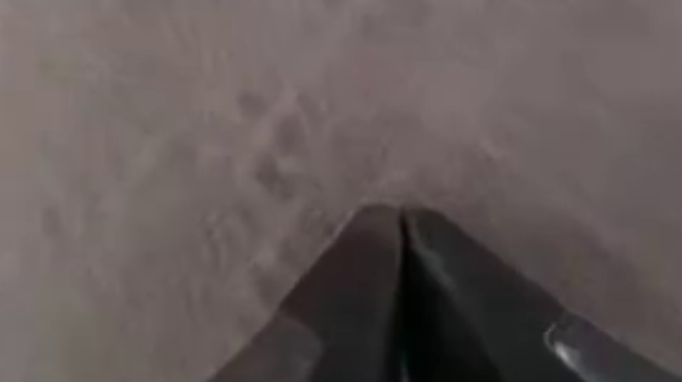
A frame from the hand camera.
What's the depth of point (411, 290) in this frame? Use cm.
Roughly 9.1 cm.

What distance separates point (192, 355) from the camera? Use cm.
Roughly 11.8 cm.

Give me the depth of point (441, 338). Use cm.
Roughly 8.4 cm.

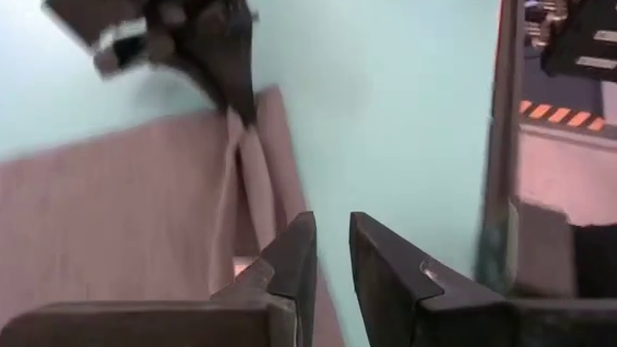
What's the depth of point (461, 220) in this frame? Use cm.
Roughly 22.4 cm.

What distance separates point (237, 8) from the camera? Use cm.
Roughly 22.7 cm.

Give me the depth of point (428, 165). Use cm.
Roughly 24.8 cm.

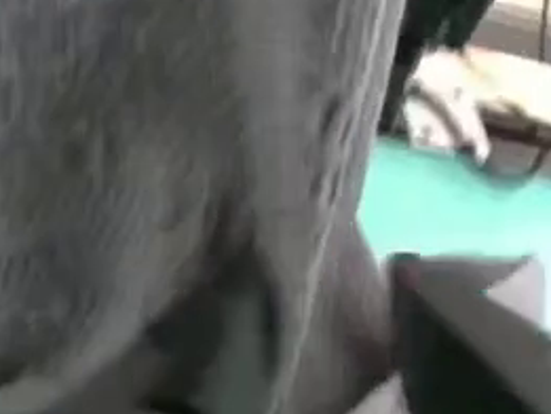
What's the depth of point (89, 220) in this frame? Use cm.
Roughly 9.8 cm.

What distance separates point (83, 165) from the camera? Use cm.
Roughly 9.6 cm.

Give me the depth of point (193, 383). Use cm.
Roughly 6.5 cm.

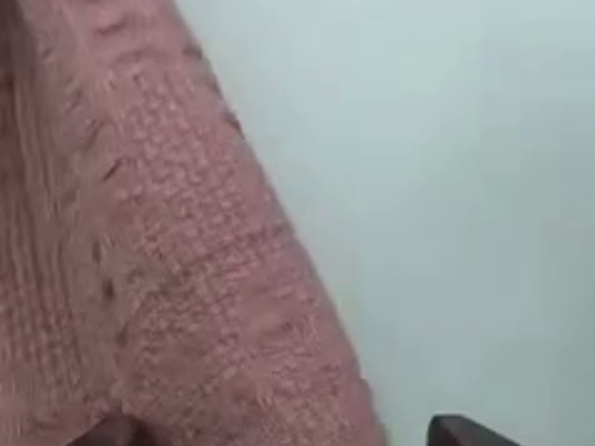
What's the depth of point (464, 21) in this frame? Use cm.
Roughly 16.4 cm.

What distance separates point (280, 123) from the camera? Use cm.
Roughly 14.6 cm.

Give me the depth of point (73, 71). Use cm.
Roughly 11.6 cm.

